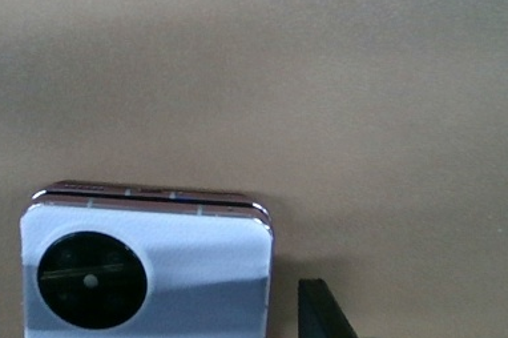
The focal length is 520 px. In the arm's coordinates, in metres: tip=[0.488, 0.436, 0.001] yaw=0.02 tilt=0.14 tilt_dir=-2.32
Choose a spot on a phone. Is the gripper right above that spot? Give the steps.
Phone: at (146, 280)
Spot straight below the gripper: (147, 290)
Offset right in the image ≈ 0.003 m
Offset up in the image ≈ 0.013 m
Image right, in the arm's axes = (cos(yaw), sin(yaw)) = (cos(0.02), sin(0.02)) = (1.000, 0.020)
Image up, in the arm's axes = (-sin(yaw), cos(yaw)) = (-0.020, 1.000)
Move = offset right × image right + offset up × image up = 0.003 × (1.000, 0.020) + 0.013 × (-0.020, 1.000) = (0.003, 0.013) m
Target = tip + move = (0.488, 0.436) + (0.003, 0.013) = (0.491, 0.449) m
Length of the move = √(0.003² + 0.013²) = 0.013 m
Lined up (within 0.02 m)? 0.013 < 0.02, so yes
